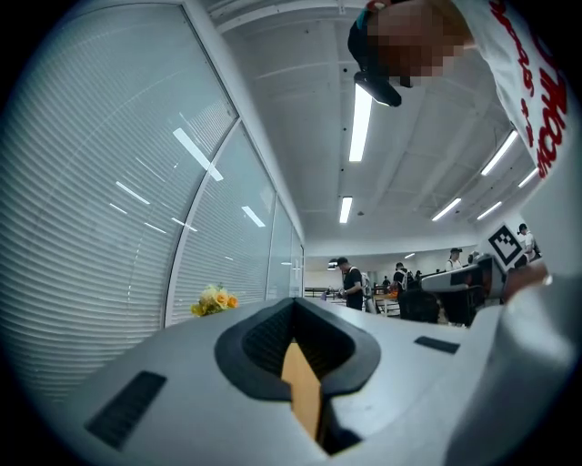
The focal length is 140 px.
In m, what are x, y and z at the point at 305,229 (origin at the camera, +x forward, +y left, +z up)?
(4.523, -0.450, 0.099)

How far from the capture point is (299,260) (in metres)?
3.387

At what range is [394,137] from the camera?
1933 millimetres

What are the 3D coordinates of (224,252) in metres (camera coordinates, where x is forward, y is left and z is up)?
(0.795, 0.417, -0.123)

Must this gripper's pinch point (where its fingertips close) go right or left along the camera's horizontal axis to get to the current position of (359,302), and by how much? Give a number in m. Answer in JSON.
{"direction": "right", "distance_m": 1.051}

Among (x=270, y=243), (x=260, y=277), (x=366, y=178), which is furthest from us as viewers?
(x=366, y=178)

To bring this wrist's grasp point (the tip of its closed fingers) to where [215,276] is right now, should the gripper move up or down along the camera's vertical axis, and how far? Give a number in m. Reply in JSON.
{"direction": "down", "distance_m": 0.195}

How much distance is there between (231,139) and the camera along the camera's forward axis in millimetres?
858

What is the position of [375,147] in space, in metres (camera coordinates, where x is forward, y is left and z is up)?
(2.228, -1.664, 1.694)

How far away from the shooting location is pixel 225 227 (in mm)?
820

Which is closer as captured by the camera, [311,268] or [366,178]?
[366,178]

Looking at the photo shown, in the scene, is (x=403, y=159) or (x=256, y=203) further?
(x=403, y=159)

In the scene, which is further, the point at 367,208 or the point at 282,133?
the point at 367,208

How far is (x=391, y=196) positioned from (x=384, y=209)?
0.593 metres

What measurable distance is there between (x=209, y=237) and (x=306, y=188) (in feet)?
9.688

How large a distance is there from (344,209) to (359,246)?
5.876 feet

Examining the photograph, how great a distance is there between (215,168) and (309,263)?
4.667 metres

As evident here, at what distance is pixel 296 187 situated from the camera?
3.257m

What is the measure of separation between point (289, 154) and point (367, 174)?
1.900 meters

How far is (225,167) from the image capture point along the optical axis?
2.691 feet

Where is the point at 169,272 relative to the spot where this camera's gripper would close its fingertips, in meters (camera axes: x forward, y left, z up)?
(0.333, 0.509, -0.110)

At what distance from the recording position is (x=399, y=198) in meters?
3.450

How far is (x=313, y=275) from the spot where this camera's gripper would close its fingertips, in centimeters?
536.2

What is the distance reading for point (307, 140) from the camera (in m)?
2.198

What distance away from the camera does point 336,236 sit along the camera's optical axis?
14.145 ft

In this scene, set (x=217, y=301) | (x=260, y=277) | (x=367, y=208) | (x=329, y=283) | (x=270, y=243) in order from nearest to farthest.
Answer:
(x=217, y=301) < (x=260, y=277) < (x=270, y=243) < (x=367, y=208) < (x=329, y=283)

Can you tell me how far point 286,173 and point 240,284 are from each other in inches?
82.83
